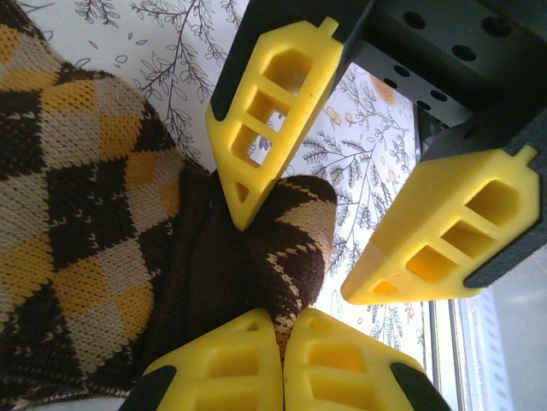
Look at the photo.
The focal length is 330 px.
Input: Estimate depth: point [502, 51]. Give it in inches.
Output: About 3.1 inches.
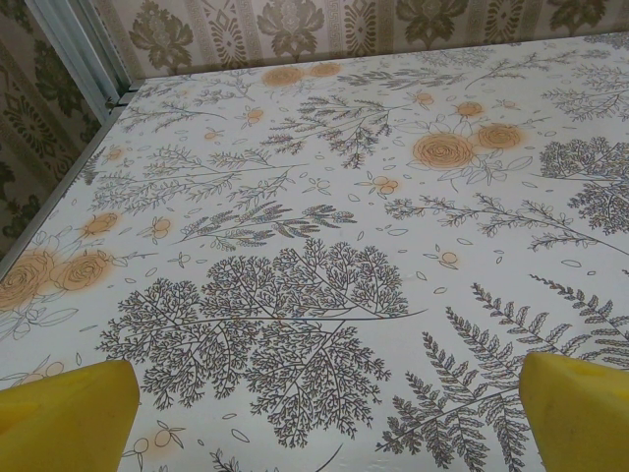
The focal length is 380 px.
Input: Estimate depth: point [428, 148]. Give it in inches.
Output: About 10.4 inches.
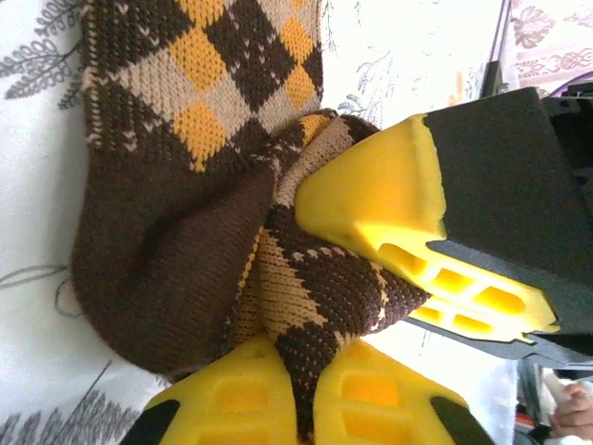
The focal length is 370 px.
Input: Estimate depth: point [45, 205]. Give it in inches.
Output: About 2.6 inches.
